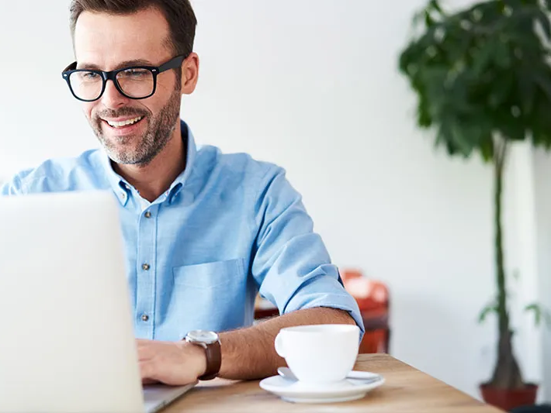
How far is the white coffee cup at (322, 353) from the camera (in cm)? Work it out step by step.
Endpoints: (275, 349), (358, 349)
Physical size ≈ 9.7 cm
Size in the image = 358 - 275 = 83 px
Focal length ≈ 1250 px
Depth = focal length × physical size / size in the image = 1250 × 9.7 / 83 = 146.1 cm
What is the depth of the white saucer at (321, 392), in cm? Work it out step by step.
Endpoints: (259, 386), (384, 381)
Physical size ≈ 14.4 cm
Size in the image = √((384 - 259)² + (386 - 381)²) = 125 px
Depth = focal length × physical size / size in the image = 1250 × 14.4 / 125 = 144.0 cm
